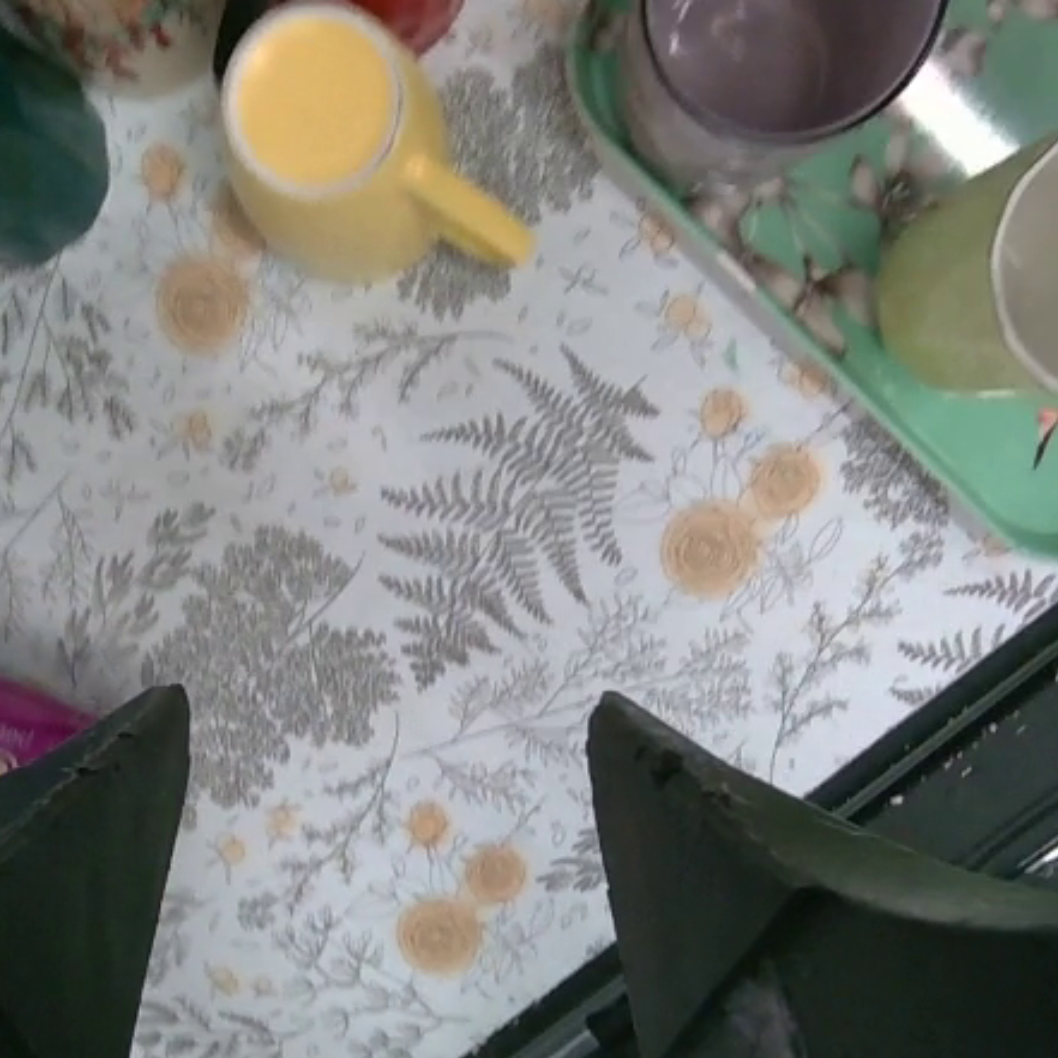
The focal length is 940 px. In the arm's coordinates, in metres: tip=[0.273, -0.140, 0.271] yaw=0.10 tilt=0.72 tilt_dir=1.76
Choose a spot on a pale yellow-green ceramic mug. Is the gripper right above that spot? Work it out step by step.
Pale yellow-green ceramic mug: pixel (339, 173)
Spot straight below the gripper: (434, 542)
Offset right in the picture ~ -0.027 m
Offset up in the picture ~ 0.122 m
Picture right, in the arm's axes = (cos(yaw), sin(yaw)) = (cos(0.10), sin(0.10)) = (0.995, 0.100)
Picture up, in the arm's axes = (-sin(yaw), cos(yaw)) = (-0.100, 0.995)
Move = offset right * picture right + offset up * picture up = -0.027 * (0.995, 0.100) + 0.122 * (-0.100, 0.995) = (-0.039, 0.119) m
Target = tip + move = (0.273, -0.140) + (-0.039, 0.119) = (0.234, -0.021) m
Distance to move = sqrt((-0.039)**2 + 0.119**2) = 0.125 m
Lined up (within 0.02 m)? 0.125 >= 0.02, so no
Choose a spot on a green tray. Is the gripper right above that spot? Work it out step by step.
Green tray: pixel (1018, 70)
Spot straight below the gripper: (434, 542)
Offset right in the picture ~ 0.217 m
Offset up in the picture ~ 0.184 m
Picture right, in the arm's axes = (cos(yaw), sin(yaw)) = (cos(0.10), sin(0.10)) = (0.995, 0.100)
Picture up, in the arm's axes = (-sin(yaw), cos(yaw)) = (-0.100, 0.995)
Move = offset right * picture right + offset up * picture up = 0.217 * (0.995, 0.100) + 0.184 * (-0.100, 0.995) = (0.198, 0.205) m
Target = tip + move = (0.273, -0.140) + (0.198, 0.205) = (0.471, 0.065) m
Distance to move = sqrt(0.198**2 + 0.205**2) = 0.285 m
Lined up (within 0.02 m)? 0.285 >= 0.02, so no
